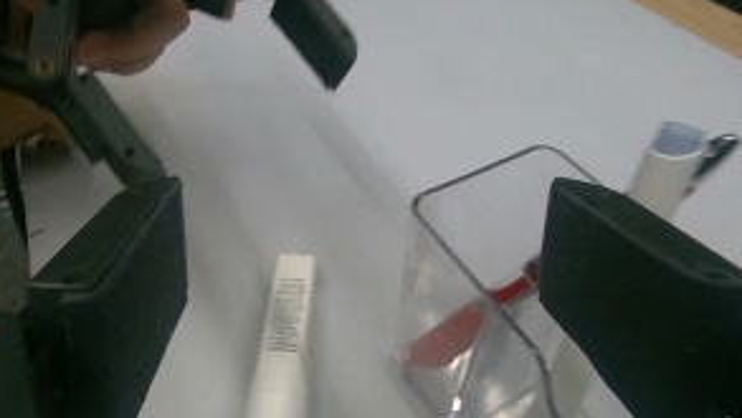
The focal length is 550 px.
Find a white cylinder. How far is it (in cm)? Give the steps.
Position in the image: (674, 155)
Edges: (645, 157), (693, 179)
Span in the image = √((693 − 645)² + (179 − 157)²) = 53 px
Physical span ≈ 1.3 cm
Depth = focal length × physical span ÷ span in the image = 550 × 1.3 ÷ 53 = 13.5 cm
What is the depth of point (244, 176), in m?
0.34
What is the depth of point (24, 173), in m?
0.34
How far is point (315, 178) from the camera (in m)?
0.34
